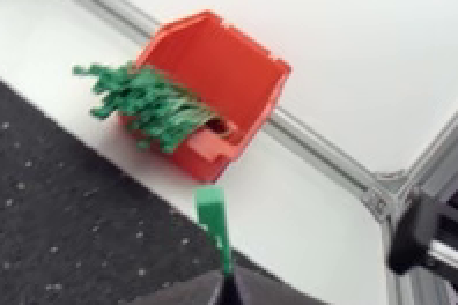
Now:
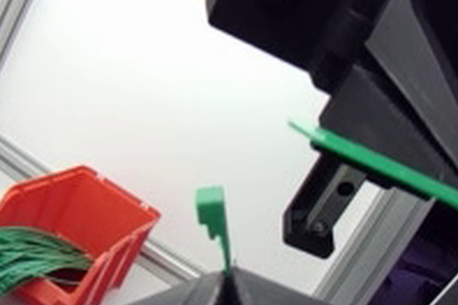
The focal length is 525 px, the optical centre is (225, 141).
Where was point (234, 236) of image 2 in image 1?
[344, 97]
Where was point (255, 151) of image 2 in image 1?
[376, 13]
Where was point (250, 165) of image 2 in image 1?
[369, 26]
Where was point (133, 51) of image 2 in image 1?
out of view
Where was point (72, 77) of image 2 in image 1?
out of view
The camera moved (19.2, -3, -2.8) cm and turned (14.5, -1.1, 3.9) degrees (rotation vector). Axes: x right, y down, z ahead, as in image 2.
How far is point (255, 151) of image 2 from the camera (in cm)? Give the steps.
In image 1: (376, 13)
Lens distortion: too large to triangulate
Depth by eye ≈ 81.6 cm
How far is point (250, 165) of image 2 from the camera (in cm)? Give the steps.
In image 1: (369, 26)
Lens distortion: too large to triangulate
Depth by eye ≈ 82.0 cm
